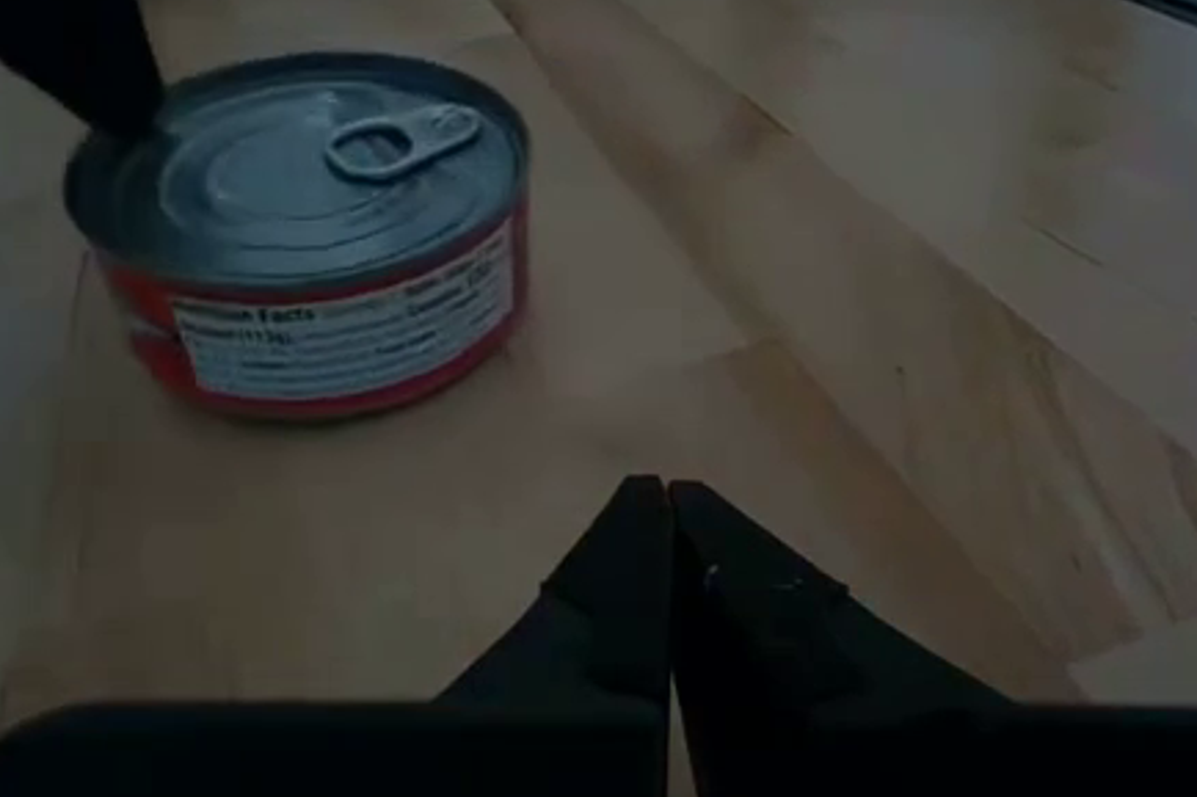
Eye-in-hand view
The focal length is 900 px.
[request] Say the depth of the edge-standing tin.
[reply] 158 millimeters
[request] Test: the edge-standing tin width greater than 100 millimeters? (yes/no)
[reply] no
